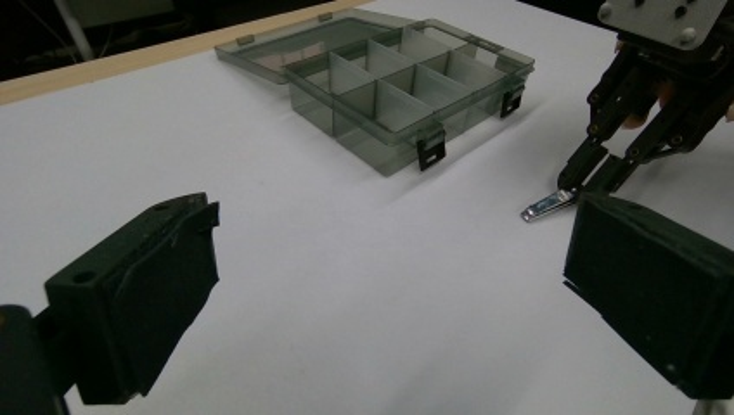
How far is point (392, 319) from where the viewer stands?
0.208 metres

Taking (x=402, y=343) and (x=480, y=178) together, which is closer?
(x=402, y=343)

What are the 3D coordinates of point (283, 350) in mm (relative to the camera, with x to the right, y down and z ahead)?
(-43, 73, 192)

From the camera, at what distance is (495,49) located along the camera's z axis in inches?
14.80

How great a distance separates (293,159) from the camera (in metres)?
0.299

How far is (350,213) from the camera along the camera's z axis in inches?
10.30

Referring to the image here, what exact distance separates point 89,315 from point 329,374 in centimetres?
14.4

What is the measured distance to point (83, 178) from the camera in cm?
27.0

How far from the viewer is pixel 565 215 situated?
273 mm

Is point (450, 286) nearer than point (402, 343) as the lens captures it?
No

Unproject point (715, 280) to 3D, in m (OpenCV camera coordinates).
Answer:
(0.057, 0.012, 0.061)

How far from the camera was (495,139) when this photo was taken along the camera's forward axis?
33.5 centimetres

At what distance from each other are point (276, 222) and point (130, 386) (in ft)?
0.620

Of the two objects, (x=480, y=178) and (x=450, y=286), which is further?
(x=480, y=178)

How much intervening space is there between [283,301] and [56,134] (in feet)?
0.829

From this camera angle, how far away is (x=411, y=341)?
200 millimetres

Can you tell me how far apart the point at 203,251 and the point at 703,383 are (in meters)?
0.101

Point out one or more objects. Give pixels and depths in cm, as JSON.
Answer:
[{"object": "organizer box", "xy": [381, 156], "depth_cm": 28.6}, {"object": "nail clipper", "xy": [547, 206], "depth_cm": 26.9}]
